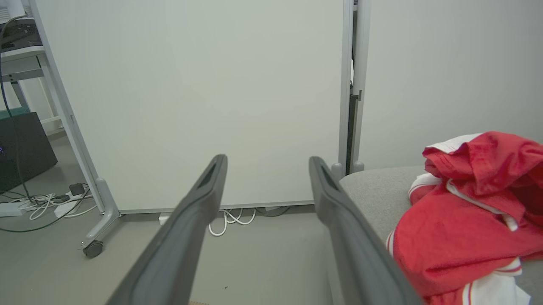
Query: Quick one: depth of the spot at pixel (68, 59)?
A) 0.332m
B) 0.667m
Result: B
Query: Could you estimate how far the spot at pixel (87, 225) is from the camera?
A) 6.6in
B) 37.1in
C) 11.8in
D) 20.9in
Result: B
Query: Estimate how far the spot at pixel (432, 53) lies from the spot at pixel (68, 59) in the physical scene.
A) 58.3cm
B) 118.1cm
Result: B
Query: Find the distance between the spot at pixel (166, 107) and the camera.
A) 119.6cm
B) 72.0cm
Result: B
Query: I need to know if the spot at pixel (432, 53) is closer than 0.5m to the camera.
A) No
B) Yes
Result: A
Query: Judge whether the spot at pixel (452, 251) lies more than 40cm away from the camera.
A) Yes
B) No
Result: B
